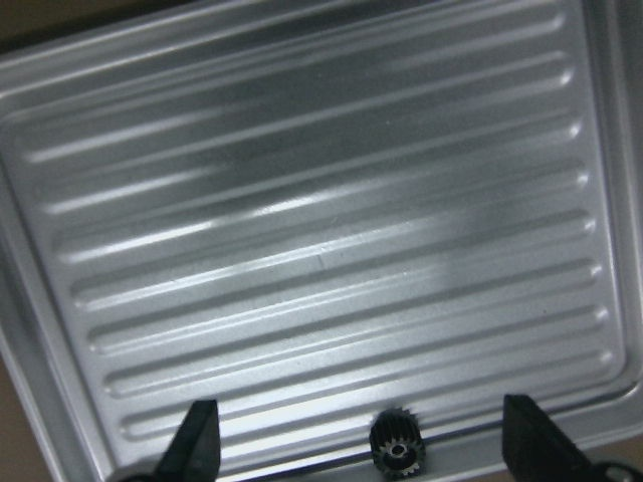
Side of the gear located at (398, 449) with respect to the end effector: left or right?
I'm going with right.
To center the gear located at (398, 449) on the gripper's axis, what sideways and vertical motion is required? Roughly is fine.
Go 2cm right and 4cm down.
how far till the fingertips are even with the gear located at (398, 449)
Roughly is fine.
4cm forward.
